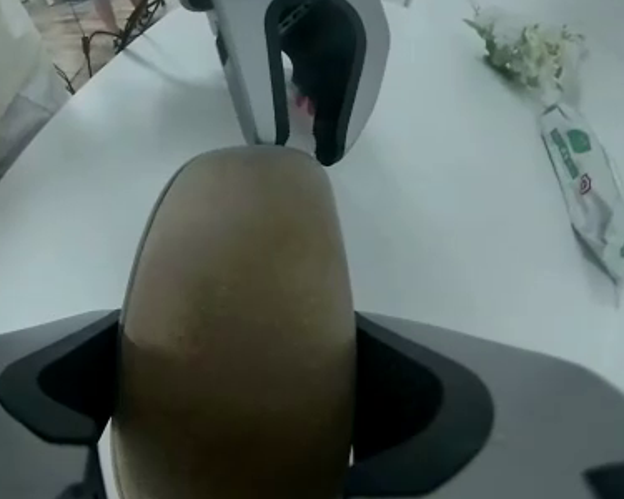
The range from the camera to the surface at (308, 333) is 7.2 centimeters.
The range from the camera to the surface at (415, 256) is 15.9 centimeters.
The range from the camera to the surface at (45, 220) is 9.5 centimeters.
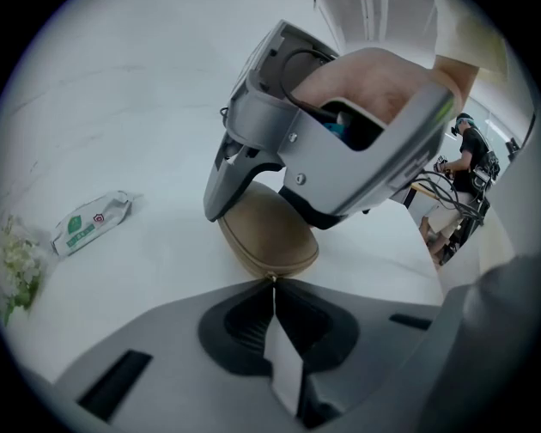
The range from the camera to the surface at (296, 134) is 7.7 centimeters.
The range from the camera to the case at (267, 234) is 9.8 centimeters.
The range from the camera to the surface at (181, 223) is 17.4 centimeters.
